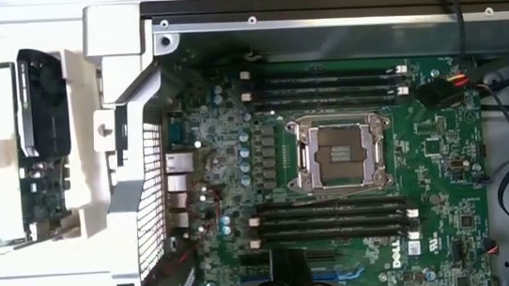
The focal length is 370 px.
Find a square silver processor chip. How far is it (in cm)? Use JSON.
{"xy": [341, 156], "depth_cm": 35.7}
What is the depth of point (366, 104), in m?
0.361
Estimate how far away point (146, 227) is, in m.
0.238
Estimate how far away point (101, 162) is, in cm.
37.2
